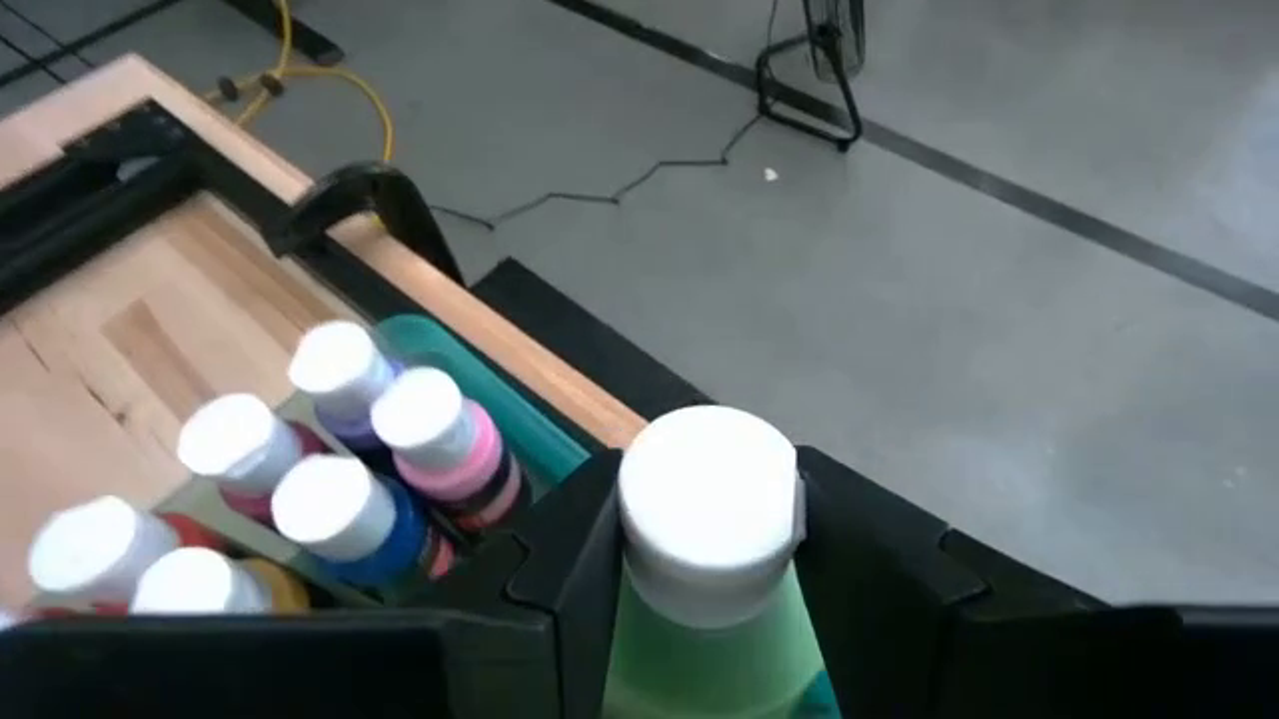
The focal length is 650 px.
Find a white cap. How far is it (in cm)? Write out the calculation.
Position in the image: (708, 480)
Edge pixels: (702, 406), (723, 626)
Size in the image = √((723 - 702)² + (626 - 406)²) = 221 px
True size ≈ 3.2 cm
Distance from the camera = focal length · true size / size in the image = 650 · 3.2 / 221 = 9.4 cm
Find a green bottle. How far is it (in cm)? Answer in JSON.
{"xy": [716, 658], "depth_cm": 10.0}
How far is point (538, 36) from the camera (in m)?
1.950
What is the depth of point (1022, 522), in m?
1.089
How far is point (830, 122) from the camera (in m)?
1.628
